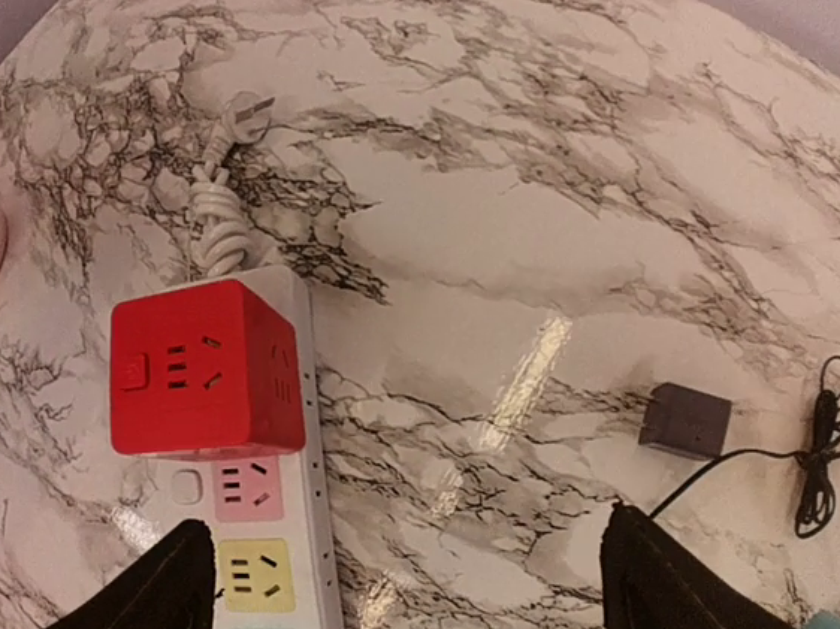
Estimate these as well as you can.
The vertical direction in the image that takes the gripper away from the white power strip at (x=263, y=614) is up.
To get to the spot where the white power strip at (x=263, y=614) is, the red plug at (x=204, y=368) should go, by the camera's axes, 0.8 centimetres right, 11.4 centimetres down and 2.1 centimetres forward.
